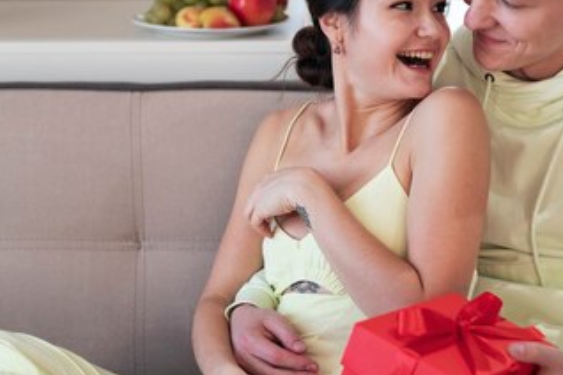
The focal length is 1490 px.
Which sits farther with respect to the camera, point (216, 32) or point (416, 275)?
point (216, 32)

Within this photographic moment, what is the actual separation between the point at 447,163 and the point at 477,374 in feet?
1.32

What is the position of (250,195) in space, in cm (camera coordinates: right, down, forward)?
(-4, 1, 205)

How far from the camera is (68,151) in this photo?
2.27 metres

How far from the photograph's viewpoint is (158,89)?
90.4 inches

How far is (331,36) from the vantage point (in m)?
1.99

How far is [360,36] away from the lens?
76.2 inches

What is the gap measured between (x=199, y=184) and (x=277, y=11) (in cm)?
48

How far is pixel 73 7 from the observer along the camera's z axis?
9.48ft

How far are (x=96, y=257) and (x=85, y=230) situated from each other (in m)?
0.04

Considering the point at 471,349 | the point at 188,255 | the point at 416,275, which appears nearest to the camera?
the point at 471,349

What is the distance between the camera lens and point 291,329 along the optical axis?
195 cm

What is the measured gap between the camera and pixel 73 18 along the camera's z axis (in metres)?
2.75

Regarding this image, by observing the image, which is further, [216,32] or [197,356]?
[216,32]

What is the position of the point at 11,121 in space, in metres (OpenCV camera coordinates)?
(-0.41, -0.10, 2.29)

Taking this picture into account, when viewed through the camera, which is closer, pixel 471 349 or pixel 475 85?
pixel 471 349

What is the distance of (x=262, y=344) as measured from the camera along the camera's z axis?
1912 mm

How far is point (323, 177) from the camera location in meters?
1.95

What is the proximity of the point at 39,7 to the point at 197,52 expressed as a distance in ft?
1.77

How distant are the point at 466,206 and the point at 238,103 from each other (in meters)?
0.55

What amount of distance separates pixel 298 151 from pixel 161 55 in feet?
1.58

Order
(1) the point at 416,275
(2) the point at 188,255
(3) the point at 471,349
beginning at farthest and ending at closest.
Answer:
(2) the point at 188,255
(1) the point at 416,275
(3) the point at 471,349

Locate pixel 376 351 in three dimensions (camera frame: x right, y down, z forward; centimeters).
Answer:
(10, 17, 154)
